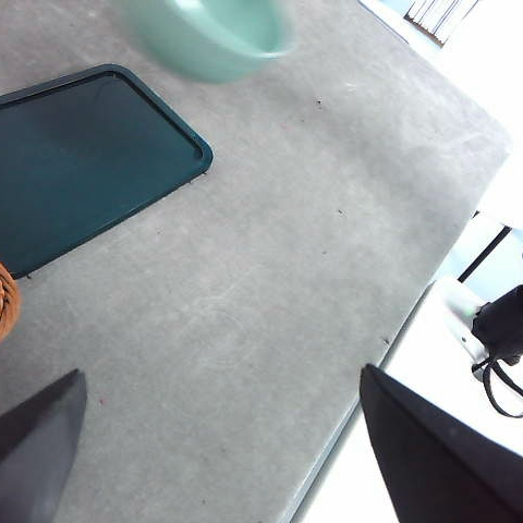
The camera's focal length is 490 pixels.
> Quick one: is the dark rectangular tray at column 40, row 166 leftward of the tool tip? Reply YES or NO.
YES.
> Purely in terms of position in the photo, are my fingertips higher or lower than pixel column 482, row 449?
Higher.
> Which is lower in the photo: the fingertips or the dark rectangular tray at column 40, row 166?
The fingertips.
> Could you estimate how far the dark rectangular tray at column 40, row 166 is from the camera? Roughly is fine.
44 centimeters.
